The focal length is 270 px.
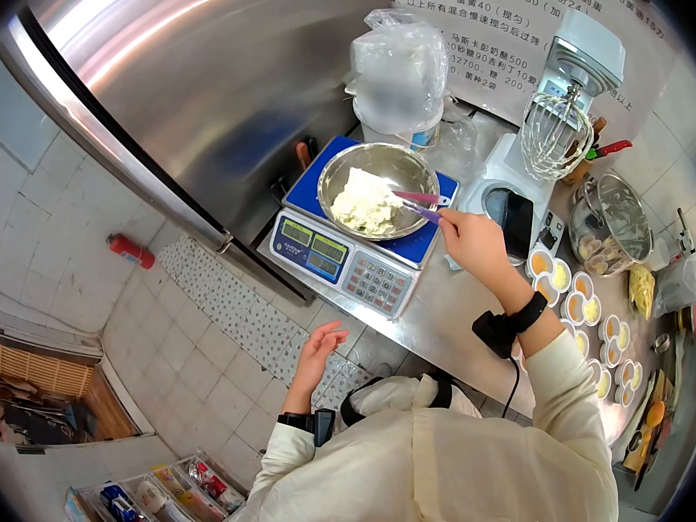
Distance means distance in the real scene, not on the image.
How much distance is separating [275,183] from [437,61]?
1.411ft

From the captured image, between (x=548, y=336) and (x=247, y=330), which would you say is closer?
(x=548, y=336)

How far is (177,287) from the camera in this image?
1461mm

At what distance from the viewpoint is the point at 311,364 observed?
1.370 feet

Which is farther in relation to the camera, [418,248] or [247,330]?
[247,330]

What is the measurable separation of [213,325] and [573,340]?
157.8 cm

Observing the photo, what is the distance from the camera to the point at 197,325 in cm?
137.4

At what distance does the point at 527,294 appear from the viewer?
0.274 metres

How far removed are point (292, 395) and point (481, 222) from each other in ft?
1.294

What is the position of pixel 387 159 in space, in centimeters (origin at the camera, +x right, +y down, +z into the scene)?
(8.0, -20.5, 50.9)

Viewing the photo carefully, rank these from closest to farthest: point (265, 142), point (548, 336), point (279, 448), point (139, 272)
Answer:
point (548, 336)
point (279, 448)
point (265, 142)
point (139, 272)

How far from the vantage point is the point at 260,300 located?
139.8 cm

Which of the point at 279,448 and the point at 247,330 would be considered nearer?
the point at 279,448

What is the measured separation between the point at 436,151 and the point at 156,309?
180.6cm

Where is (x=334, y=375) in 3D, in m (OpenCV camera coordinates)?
(-0.065, 0.566, 1.235)

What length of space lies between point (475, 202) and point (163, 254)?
1850mm

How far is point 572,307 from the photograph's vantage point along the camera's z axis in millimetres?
487

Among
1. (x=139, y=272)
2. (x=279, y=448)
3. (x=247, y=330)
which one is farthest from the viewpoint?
(x=139, y=272)

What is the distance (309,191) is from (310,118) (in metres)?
0.204

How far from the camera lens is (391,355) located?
1.255 metres

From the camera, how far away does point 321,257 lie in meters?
0.555

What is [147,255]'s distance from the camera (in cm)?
150.7

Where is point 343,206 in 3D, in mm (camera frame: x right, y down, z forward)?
(-8, -97, 471)
